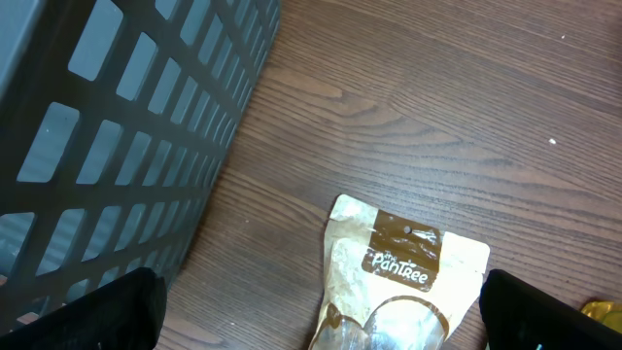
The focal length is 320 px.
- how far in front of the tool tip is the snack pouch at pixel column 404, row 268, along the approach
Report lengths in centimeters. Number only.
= 15.9
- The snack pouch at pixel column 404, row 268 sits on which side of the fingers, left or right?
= right
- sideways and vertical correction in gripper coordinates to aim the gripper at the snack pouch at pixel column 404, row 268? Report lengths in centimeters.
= 8.8 to the right; 13.9 down
